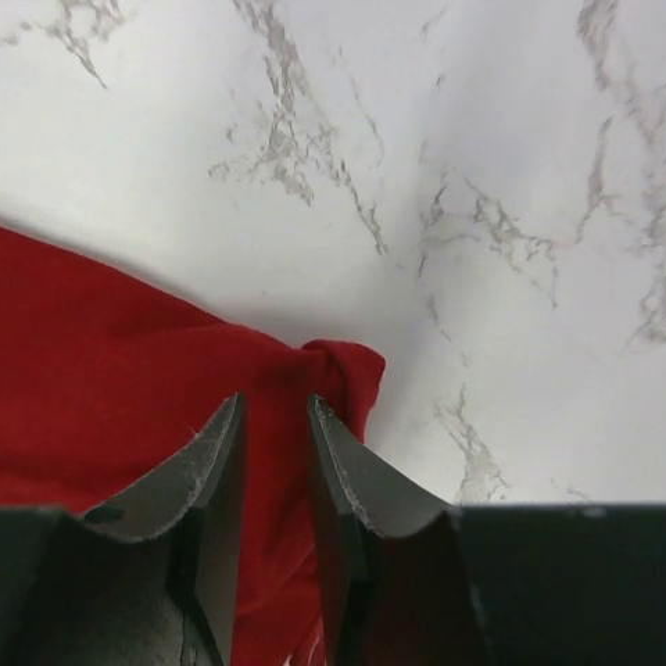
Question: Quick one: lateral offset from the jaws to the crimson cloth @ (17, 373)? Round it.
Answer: Left by 9 centimeters.

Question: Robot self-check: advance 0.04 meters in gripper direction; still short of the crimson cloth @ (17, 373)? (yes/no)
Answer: No.

